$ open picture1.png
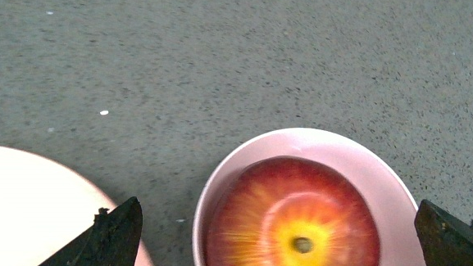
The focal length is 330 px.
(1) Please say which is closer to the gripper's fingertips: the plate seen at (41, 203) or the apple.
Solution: The apple.
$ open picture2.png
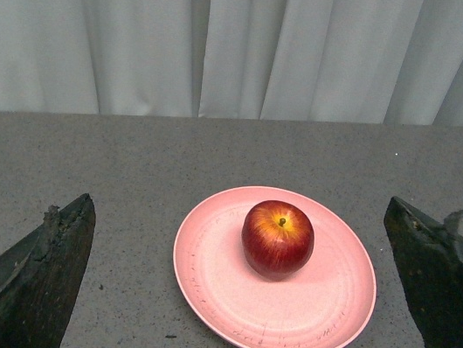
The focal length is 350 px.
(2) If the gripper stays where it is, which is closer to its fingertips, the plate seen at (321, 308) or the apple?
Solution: The apple.
